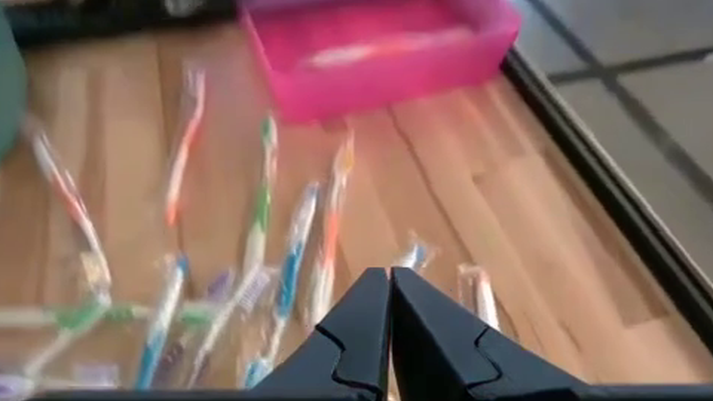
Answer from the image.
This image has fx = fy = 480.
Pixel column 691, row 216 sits 149.2 cm from the camera.
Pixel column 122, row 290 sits 34.8 cm from the camera.
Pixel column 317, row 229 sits 38.4 cm from the camera.
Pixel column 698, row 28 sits 211.0 cm from the camera.
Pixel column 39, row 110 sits 45.6 cm from the camera.
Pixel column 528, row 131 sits 46.6 cm from the camera.
